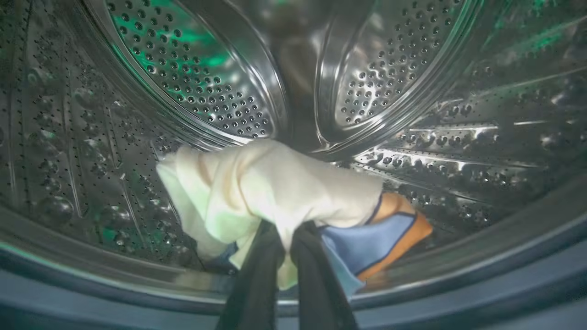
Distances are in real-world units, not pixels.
Question: What's the straight distance from pixel (127,267) over to pixel (58,261)? No need to be exact.
Answer: approx. 4 centimeters

Question: What's the straight distance from pixel (130,307) over to pixel (63,246)? No need to be exact.
Answer: approx. 6 centimeters

Question: What's the straight distance from pixel (141,305) over to pixel (156,292)? No need to be exact.
Answer: approx. 1 centimeter

Question: At what distance from the camera does pixel (141,305) appear? No need to be exact.
Answer: approx. 14 centimeters

Question: Estimate depth: pixel (63,246). No need to be exact.
Answer: approx. 13 centimeters

Question: Estimate the camera's range to pixel (127,267). No need to be exact.
Answer: approx. 15 centimeters

